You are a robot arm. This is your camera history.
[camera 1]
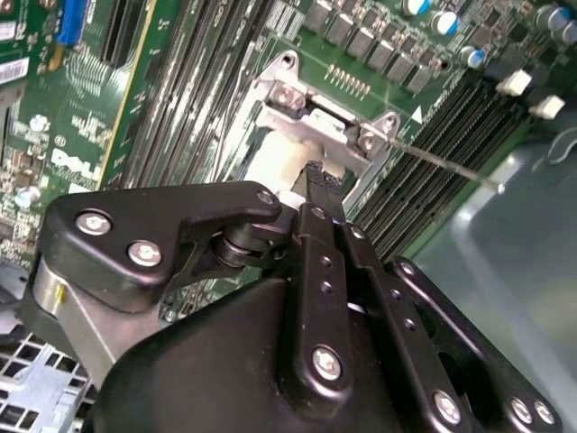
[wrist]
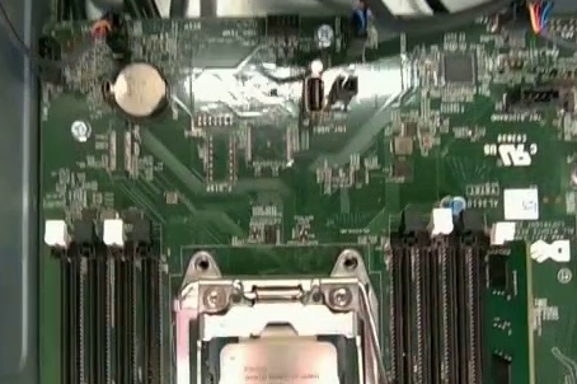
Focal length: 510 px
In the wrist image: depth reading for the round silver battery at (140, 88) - 0.189 m
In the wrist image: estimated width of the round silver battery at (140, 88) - 0.020 m
